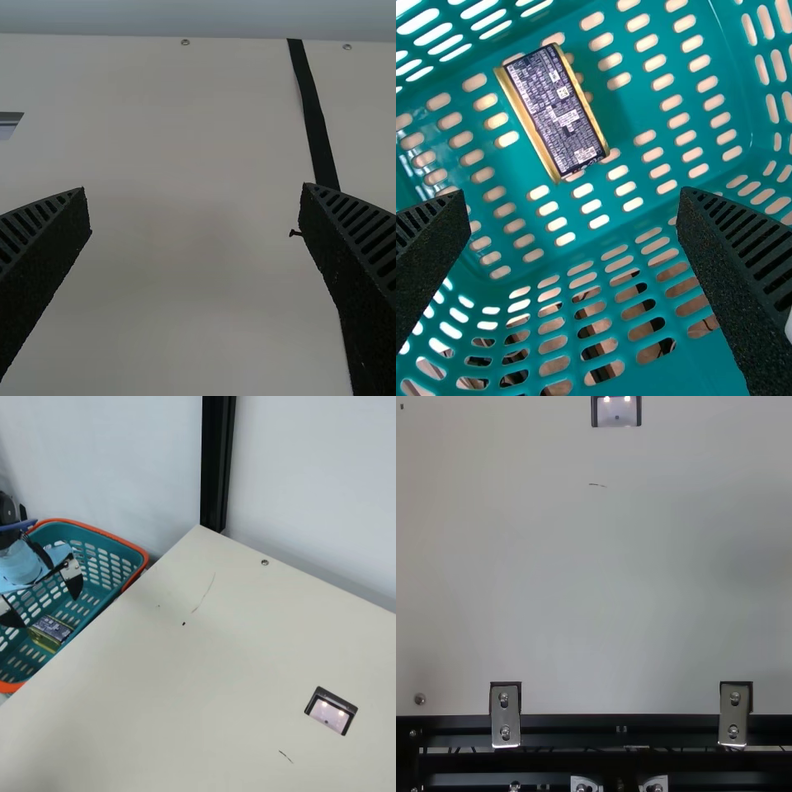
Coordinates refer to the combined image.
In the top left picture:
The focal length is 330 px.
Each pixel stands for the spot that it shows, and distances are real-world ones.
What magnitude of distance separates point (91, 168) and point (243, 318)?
0.225 meters

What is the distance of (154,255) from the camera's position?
295 mm

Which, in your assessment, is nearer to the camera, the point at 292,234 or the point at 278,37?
the point at 292,234

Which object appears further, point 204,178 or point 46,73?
point 46,73

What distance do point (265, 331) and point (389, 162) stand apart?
9.42 inches

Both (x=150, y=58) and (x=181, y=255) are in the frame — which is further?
(x=150, y=58)

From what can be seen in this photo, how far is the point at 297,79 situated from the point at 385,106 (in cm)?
12.2

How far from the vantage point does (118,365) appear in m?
0.242

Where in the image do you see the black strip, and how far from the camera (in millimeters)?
[313,111], 408 millimeters

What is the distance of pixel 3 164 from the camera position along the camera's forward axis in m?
0.370

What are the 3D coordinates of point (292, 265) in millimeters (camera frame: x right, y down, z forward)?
(84, 61, 284)

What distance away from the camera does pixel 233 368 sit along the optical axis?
0.238 metres

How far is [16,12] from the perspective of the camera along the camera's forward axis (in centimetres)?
56.5

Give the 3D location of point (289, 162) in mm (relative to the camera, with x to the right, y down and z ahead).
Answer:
(102, -40, 358)

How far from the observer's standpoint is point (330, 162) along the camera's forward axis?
14.00 inches

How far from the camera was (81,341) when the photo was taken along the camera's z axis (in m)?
0.253

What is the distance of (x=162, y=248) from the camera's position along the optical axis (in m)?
0.298

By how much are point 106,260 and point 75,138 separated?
0.565ft
